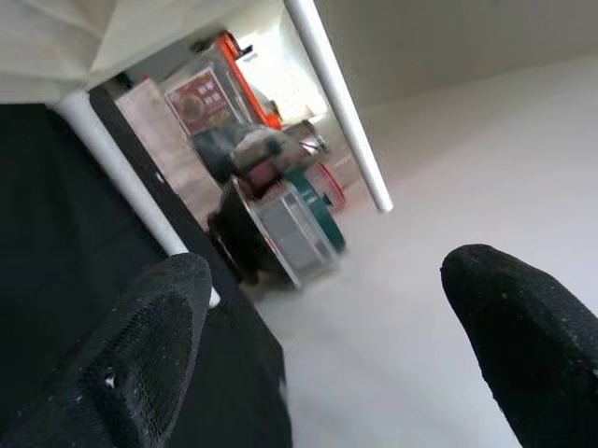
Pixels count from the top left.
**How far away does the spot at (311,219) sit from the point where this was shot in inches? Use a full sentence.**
The spot at (311,219) appears at a camera distance of 44.5 in.

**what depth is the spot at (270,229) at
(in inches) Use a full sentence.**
In camera coordinates, the spot at (270,229) has a depth of 44.4 in.

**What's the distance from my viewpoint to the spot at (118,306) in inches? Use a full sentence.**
From where the picture was taken, the spot at (118,306) is about 2.8 in away.

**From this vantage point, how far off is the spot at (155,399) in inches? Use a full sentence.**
Measured from the camera, the spot at (155,399) is 2.7 in away.

